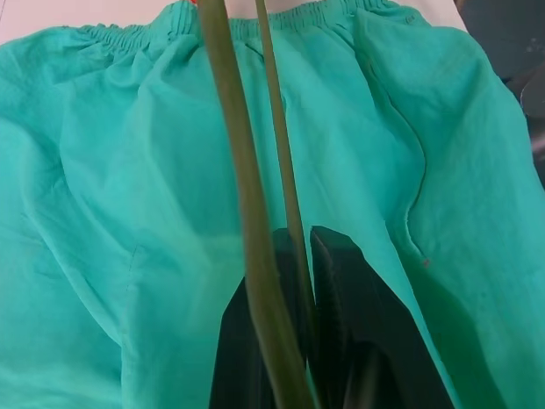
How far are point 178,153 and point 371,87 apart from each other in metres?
0.11

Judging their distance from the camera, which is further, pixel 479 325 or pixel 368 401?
pixel 479 325

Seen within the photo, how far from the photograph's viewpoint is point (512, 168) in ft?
0.41

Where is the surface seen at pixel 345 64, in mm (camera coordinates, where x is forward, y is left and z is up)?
(185, -39, 75)

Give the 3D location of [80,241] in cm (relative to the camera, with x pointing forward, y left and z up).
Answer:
(17.1, 9.6, -1.9)

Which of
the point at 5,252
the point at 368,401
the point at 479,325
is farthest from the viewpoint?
the point at 5,252

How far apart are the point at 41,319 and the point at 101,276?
1.36 inches

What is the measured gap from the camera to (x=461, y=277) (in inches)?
5.28

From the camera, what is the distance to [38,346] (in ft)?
0.51

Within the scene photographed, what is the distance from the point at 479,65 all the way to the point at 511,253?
0.264ft

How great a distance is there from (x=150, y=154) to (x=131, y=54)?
10.1cm

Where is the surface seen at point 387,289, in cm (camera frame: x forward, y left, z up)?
(6.9, -2.3, -1.7)

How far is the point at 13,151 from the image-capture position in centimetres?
19.7

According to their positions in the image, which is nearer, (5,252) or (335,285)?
(335,285)

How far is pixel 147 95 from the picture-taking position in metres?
0.16

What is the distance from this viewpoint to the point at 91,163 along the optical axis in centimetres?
18.7

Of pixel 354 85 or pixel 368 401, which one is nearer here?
pixel 368 401

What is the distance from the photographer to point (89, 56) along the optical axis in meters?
0.22

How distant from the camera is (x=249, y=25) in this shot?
21.0cm

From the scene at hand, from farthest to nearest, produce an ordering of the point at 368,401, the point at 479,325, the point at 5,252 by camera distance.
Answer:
1. the point at 5,252
2. the point at 479,325
3. the point at 368,401

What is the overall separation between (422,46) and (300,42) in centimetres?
6.6

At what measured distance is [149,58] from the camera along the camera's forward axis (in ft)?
0.67

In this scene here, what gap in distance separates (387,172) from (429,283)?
53mm
